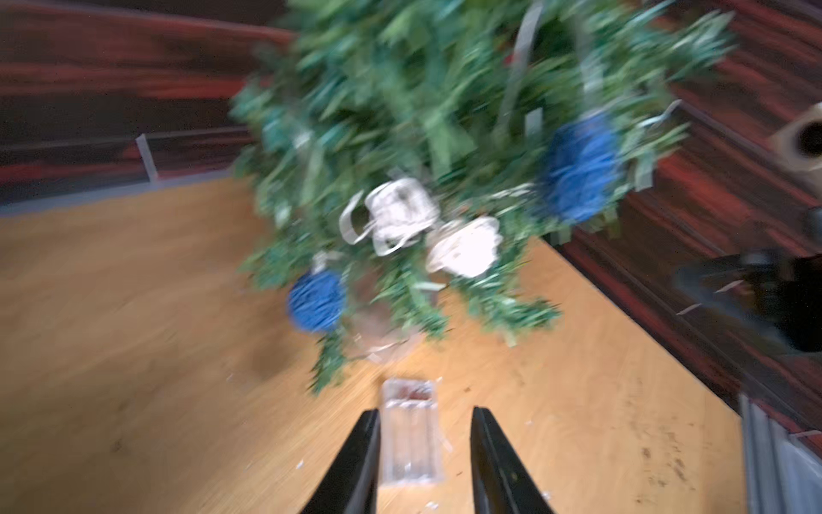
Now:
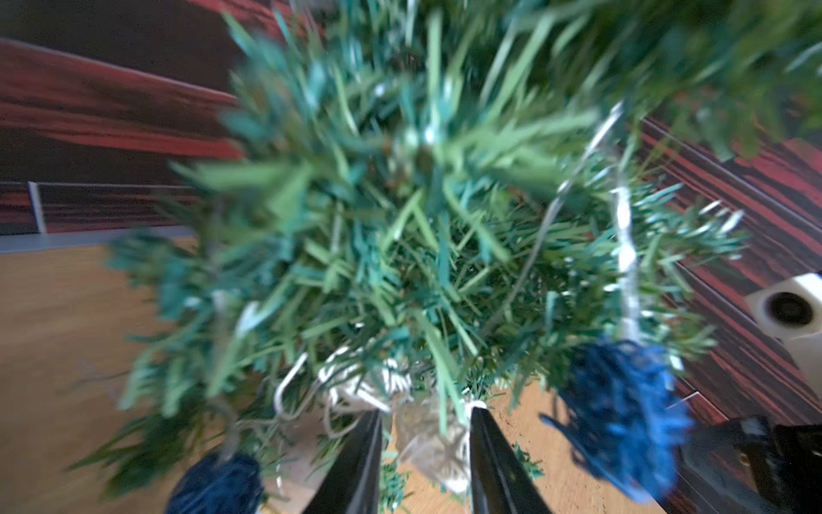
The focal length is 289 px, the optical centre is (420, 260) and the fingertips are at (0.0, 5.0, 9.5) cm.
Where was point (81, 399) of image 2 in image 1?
[216, 287]
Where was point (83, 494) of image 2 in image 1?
[231, 341]
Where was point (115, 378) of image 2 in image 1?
[233, 273]
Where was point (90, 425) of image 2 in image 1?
[224, 305]
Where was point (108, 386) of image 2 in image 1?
[230, 280]
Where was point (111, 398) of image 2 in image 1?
[233, 288]
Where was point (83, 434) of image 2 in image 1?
[221, 309]
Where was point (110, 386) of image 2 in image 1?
[231, 280]
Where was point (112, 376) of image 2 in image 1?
[231, 272]
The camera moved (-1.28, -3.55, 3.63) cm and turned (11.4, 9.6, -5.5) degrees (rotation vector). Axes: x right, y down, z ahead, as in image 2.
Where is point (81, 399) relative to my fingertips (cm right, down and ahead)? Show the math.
Same point in image 1: (216, 287)
Lens distortion: small, but non-square pixels can throw off triangulation
Depth by eye ≈ 20.1 cm
Right of the camera ≈ -23.7 cm
Down from the camera ≈ 9.1 cm
Offset = (right, down, depth) − fingertips = (-23.7, 9.1, 20.1) − (0.0, 5.0, 9.5) = (-23.7, 4.1, 10.6) cm
Is that point where the fingertips would close? no
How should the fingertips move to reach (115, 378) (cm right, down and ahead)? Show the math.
Same point in image 1: (233, 273)
Lens distortion: small, but non-square pixels can throw off triangulation
Depth by eye ≈ 21.1 cm
Right of the camera ≈ -22.4 cm
Down from the camera ≈ 8.1 cm
Offset = (right, down, depth) − fingertips = (-22.4, 8.1, 21.1) − (0.0, 5.0, 9.5) = (-22.4, 3.1, 11.6) cm
Is that point where the fingertips would close? no
